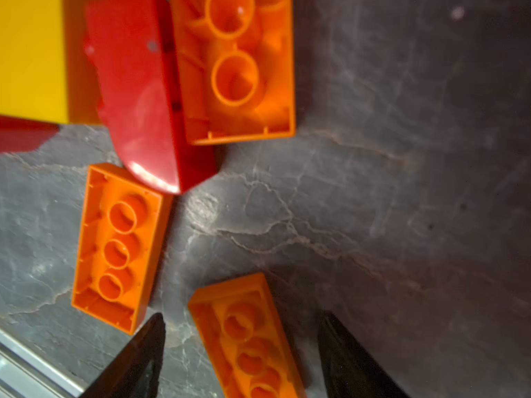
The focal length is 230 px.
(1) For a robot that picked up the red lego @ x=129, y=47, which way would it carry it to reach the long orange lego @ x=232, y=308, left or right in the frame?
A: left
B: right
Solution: B: right
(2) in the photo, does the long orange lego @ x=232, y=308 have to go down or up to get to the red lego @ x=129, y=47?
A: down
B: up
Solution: B: up
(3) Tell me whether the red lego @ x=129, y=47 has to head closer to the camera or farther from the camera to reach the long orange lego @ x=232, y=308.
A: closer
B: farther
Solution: B: farther
